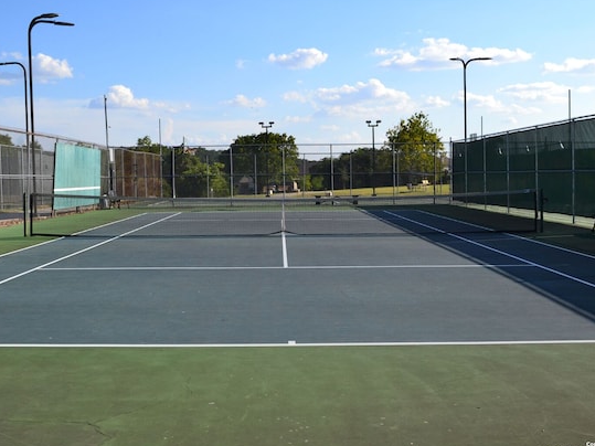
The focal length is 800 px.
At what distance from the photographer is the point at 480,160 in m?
37.4

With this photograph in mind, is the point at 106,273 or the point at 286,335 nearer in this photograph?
the point at 286,335

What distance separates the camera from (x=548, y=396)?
6.27 meters

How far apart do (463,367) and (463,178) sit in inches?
1359

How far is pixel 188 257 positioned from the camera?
1655 cm

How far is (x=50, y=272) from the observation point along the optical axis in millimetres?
14275

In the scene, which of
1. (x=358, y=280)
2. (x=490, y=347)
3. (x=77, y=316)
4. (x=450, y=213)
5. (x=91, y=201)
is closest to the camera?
(x=490, y=347)

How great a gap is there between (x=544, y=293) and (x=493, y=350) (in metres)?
3.99

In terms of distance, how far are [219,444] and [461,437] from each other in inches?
62.8

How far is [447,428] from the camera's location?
551 centimetres

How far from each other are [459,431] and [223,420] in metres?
1.64

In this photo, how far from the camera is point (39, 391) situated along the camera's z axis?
6496 millimetres

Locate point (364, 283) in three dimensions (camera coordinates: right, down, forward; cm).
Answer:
(106, 94, 1265)

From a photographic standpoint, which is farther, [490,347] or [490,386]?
[490,347]

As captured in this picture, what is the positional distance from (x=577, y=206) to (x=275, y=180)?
24872 millimetres

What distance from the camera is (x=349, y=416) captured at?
5.78 meters

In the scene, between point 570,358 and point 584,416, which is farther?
point 570,358

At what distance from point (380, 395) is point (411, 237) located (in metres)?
15.1

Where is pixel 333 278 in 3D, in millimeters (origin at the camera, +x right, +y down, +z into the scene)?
(595, 912, 13178)

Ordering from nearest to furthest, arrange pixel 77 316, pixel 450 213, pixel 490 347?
pixel 490 347 → pixel 77 316 → pixel 450 213

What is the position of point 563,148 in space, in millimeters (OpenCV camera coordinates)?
(8802, -2467, 26804)

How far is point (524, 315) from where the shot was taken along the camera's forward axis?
32.2 ft

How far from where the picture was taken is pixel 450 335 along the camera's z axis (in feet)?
28.5
